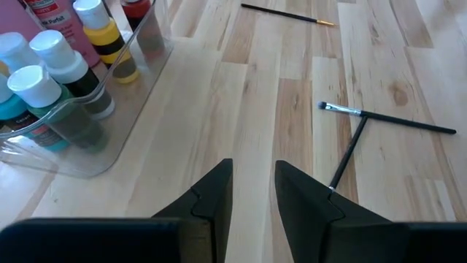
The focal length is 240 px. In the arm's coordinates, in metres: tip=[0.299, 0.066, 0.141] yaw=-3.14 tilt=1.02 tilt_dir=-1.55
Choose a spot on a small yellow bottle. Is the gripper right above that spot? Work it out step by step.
Small yellow bottle: at (101, 29)
Spot straight below the gripper: (251, 244)
Error right in the image ≈ -0.153 m
Error up in the image ≈ 0.187 m
Image right, in the arm's axes = (cos(yaw), sin(yaw)) = (cos(-3.14), sin(-3.14)) = (-1.000, -0.002)
Image up, in the arm's axes = (-sin(yaw), cos(yaw)) = (0.002, -1.000)
Move = error right × image right + error up × image up = -0.153 × (-1.000, -0.002) + 0.187 × (0.002, -1.000) = (0.153, -0.187) m
Goal = tip + move = (0.299, 0.066) + (0.153, -0.187) = (0.452, -0.121) m
Distance to move = √(0.153² + (-0.187)²) = 0.242 m
Lined up (within 0.02 m)? 0.242 ≥ 0.02, so no
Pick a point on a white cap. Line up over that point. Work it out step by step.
White cap: at (31, 83)
Spot straight below the gripper: (251, 244)
Error right in the image ≈ -0.164 m
Error up in the image ≈ 0.085 m
Image right, in the arm's axes = (cos(yaw), sin(yaw)) = (cos(-3.14), sin(-3.14)) = (-1.000, -0.002)
Image up, in the arm's axes = (-sin(yaw), cos(yaw)) = (0.002, -1.000)
Move = error right × image right + error up × image up = -0.164 × (-1.000, -0.002) + 0.085 × (0.002, -1.000) = (0.164, -0.085) m
Goal = tip + move = (0.299, 0.066) + (0.164, -0.085) = (0.463, -0.019) m
Distance to move = √(0.164² + (-0.085)²) = 0.185 m
Lined up to begin with (within 0.02 m)? 0.185 ≥ 0.02, so no
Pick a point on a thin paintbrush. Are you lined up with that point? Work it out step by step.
Thin paintbrush: at (270, 11)
Spot straight below the gripper: (251, 244)
Error right in the image ≈ 0.045 m
Error up in the image ≈ 0.349 m
Image right, in the arm's axes = (cos(yaw), sin(yaw)) = (cos(-3.14), sin(-3.14)) = (-1.000, -0.002)
Image up, in the arm's axes = (-sin(yaw), cos(yaw)) = (0.002, -1.000)
Move = error right × image right + error up × image up = 0.045 × (-1.000, -0.002) + 0.349 × (0.002, -1.000) = (-0.044, -0.349) m
Goal = tip + move = (0.299, 0.066) + (-0.044, -0.349) = (0.255, -0.283) m
Distance to move = √((-0.044)² + (-0.349)²) = 0.352 m
Lined up (within 0.02 m)? 0.352 ≥ 0.02, so no
